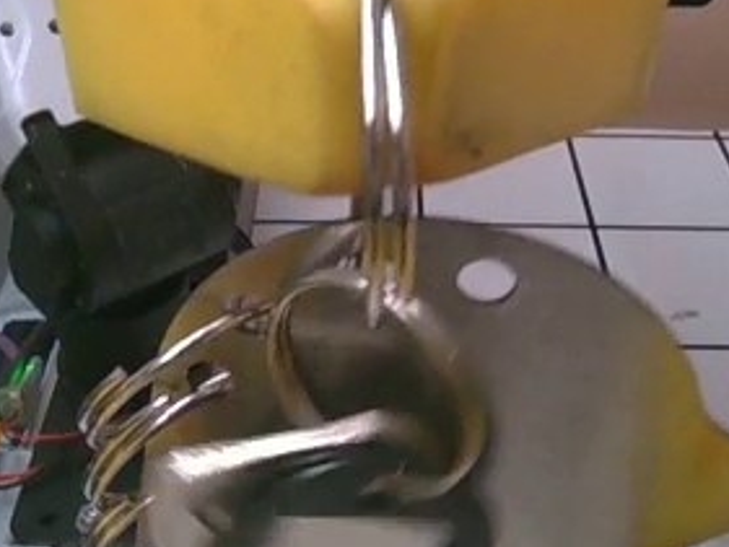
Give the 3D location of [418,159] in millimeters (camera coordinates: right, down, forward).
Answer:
(3, -7, 63)

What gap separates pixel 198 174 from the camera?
0.41 m

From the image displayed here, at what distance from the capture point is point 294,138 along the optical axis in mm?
66

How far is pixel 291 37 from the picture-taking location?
6.0cm

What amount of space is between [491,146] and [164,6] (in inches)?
0.94

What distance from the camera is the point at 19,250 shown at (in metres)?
0.40

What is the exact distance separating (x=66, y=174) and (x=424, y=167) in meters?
0.34

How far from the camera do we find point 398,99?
5.9 cm

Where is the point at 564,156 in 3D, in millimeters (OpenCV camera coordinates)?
(128, -75, 656)

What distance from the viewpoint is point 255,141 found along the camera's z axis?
0.226 ft

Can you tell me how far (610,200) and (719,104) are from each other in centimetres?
17.5

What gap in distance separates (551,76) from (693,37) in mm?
700

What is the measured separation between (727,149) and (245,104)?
651 mm

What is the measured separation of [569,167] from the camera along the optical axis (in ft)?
2.13

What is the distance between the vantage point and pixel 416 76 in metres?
0.06

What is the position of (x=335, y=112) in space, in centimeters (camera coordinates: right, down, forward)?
(-0.2, -1.0, 6.2)

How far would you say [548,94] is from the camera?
0.232 feet
